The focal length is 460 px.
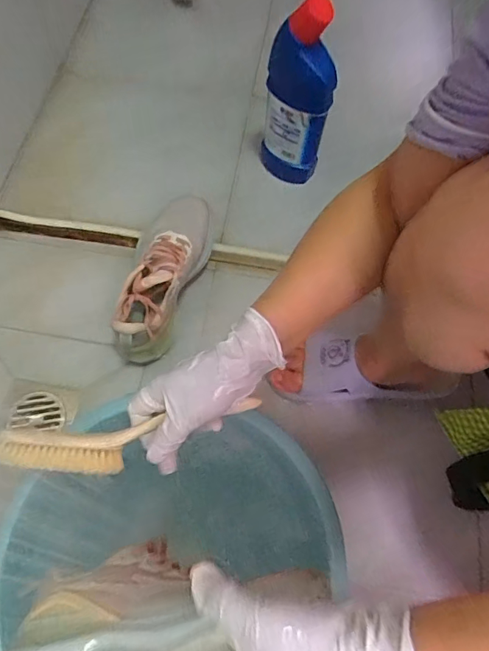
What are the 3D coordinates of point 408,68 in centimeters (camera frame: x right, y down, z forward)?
(51.3, -80.7, 143.7)

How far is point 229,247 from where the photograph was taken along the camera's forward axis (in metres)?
0.703

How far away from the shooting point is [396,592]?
53.6 cm

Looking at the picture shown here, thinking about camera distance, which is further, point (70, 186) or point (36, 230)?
point (70, 186)

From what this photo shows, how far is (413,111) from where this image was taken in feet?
5.006

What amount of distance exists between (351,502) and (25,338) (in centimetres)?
50.7

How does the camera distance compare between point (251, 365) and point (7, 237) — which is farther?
point (7, 237)

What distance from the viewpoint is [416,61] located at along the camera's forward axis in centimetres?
143.6

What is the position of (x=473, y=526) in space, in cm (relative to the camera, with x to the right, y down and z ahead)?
(28.9, 25.4, 58.3)

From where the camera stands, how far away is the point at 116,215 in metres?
0.912

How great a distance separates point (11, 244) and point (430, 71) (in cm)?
141.5

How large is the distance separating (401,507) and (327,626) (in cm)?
33.9

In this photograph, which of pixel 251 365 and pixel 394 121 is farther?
pixel 394 121

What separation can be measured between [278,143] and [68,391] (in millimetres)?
499

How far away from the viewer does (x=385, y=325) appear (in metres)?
0.582

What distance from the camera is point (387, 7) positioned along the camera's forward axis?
4.194ft

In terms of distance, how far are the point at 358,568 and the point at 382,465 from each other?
0.132 m

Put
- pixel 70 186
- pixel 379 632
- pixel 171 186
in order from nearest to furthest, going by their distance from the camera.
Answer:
1. pixel 379 632
2. pixel 70 186
3. pixel 171 186

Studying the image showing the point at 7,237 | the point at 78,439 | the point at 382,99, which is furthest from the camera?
the point at 382,99

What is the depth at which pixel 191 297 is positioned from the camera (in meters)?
0.716

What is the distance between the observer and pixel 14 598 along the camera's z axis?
16.65 inches

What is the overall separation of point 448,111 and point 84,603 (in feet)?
1.410

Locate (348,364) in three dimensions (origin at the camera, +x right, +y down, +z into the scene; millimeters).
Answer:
(133, 50, 590)
